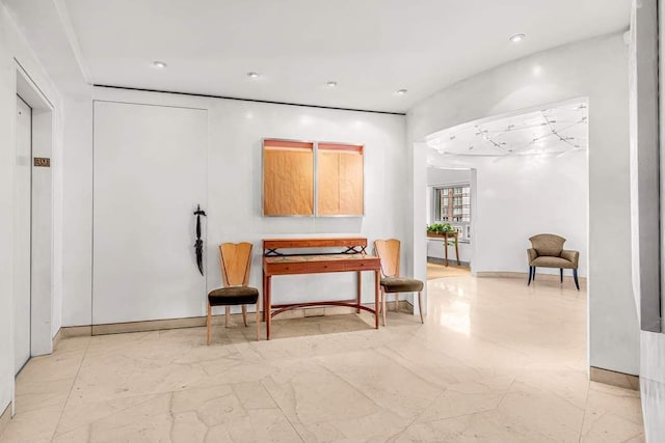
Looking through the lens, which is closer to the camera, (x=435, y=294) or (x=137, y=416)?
(x=137, y=416)

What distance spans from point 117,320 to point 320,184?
2785 millimetres

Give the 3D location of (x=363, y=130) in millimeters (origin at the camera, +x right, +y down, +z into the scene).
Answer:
(409, -1220, 5262)

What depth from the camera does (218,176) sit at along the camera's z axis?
184 inches

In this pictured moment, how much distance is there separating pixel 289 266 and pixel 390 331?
4.45 feet

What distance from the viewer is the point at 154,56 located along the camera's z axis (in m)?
3.57

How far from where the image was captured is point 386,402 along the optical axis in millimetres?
2736

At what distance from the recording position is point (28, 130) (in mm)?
3627

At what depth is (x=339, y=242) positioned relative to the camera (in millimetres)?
4977

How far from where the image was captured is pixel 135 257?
14.4 feet

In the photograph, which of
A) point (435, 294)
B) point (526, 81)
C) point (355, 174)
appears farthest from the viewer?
point (435, 294)

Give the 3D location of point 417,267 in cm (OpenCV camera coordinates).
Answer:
(113, 61, 526)

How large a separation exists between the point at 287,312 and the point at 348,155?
218 centimetres

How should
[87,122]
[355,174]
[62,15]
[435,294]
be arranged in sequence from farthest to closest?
[435,294]
[355,174]
[87,122]
[62,15]

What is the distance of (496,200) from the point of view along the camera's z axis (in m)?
8.31

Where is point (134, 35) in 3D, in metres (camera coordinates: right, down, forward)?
(-1.60, -1.50, 3.19)

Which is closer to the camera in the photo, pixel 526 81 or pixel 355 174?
pixel 526 81

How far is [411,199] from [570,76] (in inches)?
94.0

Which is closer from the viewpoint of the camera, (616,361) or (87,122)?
(616,361)

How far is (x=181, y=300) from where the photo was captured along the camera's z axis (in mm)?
4562

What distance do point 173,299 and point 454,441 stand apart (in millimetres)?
3423

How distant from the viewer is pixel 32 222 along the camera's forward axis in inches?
145

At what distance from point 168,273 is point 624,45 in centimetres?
476
